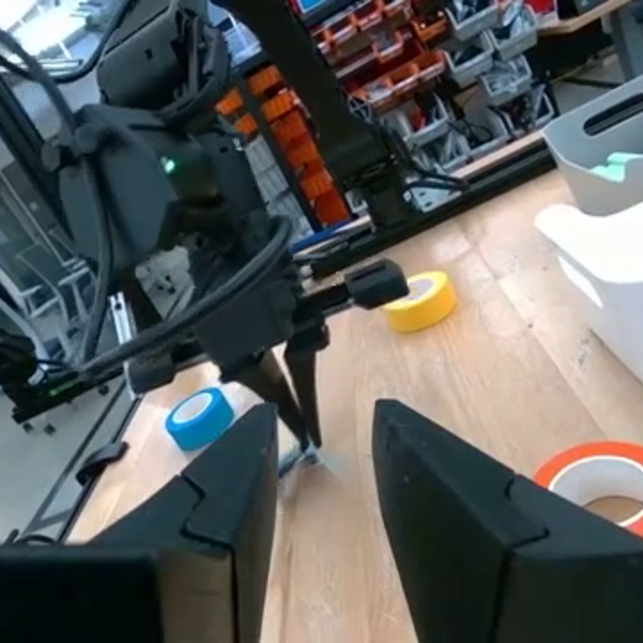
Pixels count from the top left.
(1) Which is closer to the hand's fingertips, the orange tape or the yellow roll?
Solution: The orange tape.
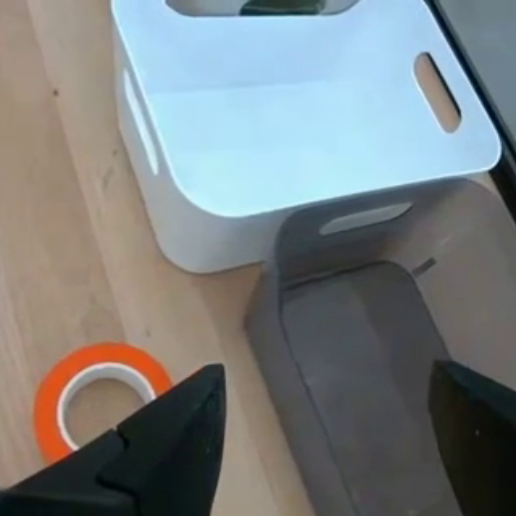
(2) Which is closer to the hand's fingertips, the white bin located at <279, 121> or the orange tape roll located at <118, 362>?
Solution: The orange tape roll.
